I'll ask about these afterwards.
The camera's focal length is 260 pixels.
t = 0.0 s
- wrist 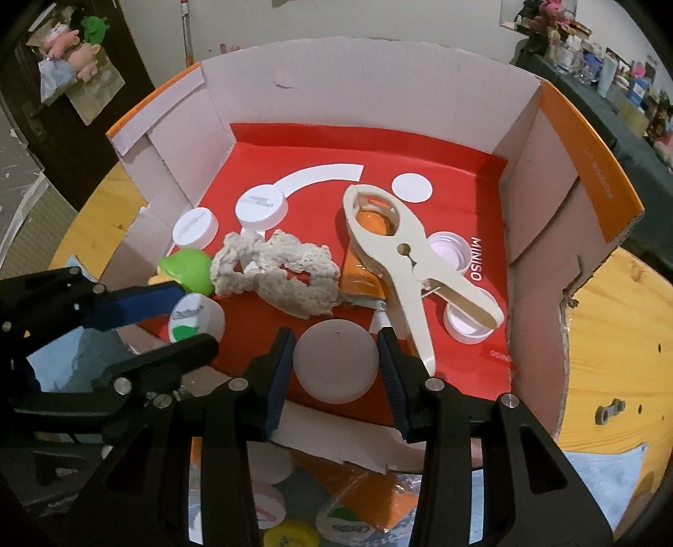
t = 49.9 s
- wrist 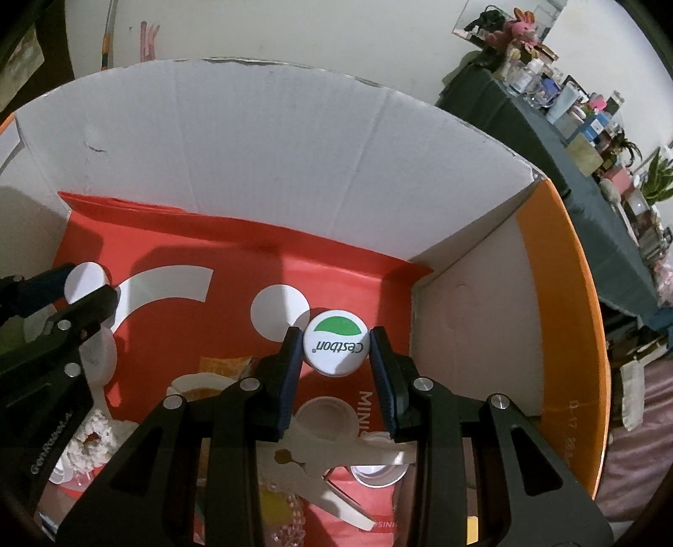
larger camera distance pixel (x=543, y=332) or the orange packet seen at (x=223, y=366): The orange packet seen at (x=223, y=366)
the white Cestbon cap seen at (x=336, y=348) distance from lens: 11cm
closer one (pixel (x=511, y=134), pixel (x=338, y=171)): Pixel (x=338, y=171)
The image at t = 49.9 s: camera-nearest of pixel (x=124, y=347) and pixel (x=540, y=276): Pixel (x=540, y=276)
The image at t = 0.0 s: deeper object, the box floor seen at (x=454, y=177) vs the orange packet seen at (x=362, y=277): The box floor
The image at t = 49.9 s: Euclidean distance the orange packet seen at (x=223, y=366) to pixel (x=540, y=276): 14cm
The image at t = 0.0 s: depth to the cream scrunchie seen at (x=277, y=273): 14cm
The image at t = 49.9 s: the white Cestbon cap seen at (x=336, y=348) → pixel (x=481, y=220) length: 9cm
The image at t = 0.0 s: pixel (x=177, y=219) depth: 20cm
